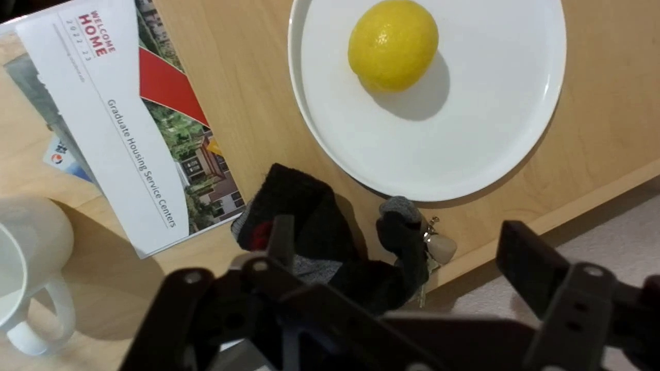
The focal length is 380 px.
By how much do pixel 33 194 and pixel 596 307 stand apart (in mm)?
399

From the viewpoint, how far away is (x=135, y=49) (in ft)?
1.066

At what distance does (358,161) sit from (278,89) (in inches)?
3.72

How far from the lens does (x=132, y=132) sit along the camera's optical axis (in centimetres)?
33.5

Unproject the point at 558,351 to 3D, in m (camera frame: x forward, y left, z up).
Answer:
(0.075, -0.045, -0.032)

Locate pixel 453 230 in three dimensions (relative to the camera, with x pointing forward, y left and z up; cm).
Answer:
(38.5, -12.6, -4.4)

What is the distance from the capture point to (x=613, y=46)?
1.303 ft

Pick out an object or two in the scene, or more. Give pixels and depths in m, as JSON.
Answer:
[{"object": "yellow lemon", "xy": [393, 46], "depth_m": 0.268}, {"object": "white plate", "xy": [495, 113], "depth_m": 0.367}]

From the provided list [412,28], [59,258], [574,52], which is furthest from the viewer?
[574,52]

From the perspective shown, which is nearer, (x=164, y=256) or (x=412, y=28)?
(x=412, y=28)

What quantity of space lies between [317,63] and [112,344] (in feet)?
1.062

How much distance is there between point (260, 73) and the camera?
1.051ft

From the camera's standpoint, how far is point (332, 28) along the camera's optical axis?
318 mm

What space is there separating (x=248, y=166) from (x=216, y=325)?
231mm

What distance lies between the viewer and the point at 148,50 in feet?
1.074

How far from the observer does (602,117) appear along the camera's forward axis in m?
0.408

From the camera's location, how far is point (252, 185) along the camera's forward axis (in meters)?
0.332

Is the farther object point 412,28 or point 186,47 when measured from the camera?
point 186,47
